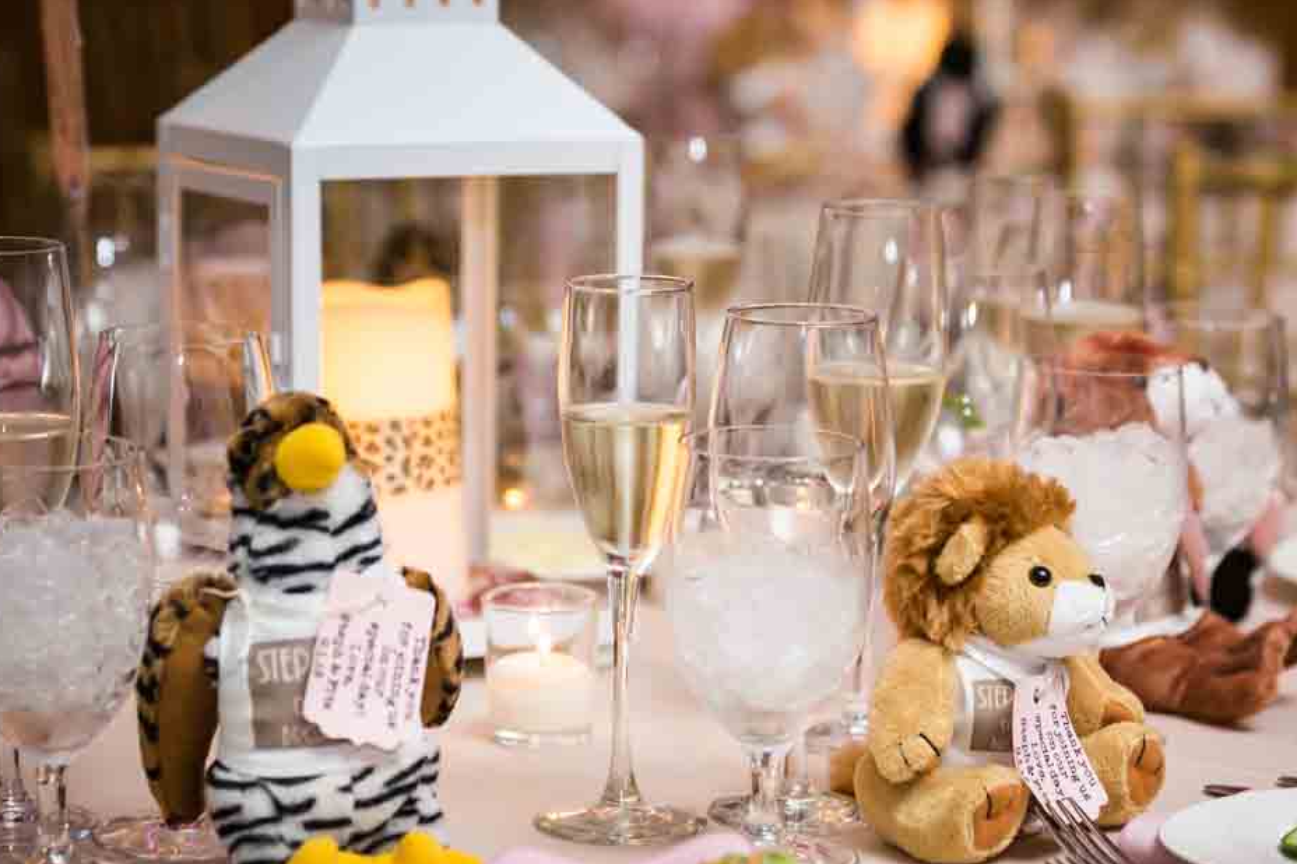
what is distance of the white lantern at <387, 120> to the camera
roughly 60.0 inches
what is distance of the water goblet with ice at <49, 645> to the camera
roughly 48.7 inches
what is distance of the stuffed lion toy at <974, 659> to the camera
roughly 53.2 inches
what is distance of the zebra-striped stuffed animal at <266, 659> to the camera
roughly 49.5 inches
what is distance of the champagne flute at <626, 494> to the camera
roughly 53.4 inches
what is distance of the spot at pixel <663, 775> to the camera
roughly 57.0 inches
